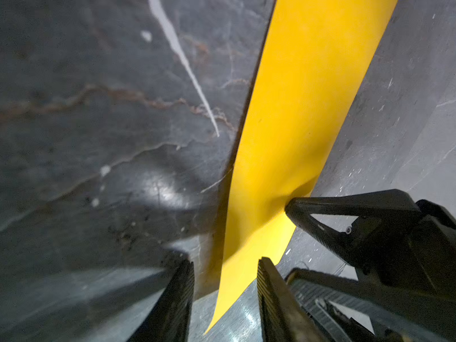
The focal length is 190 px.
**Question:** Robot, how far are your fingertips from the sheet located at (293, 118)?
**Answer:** 8.1 cm.

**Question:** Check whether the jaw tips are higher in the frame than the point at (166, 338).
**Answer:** Yes.

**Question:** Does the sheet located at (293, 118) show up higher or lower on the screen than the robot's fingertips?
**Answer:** Higher.

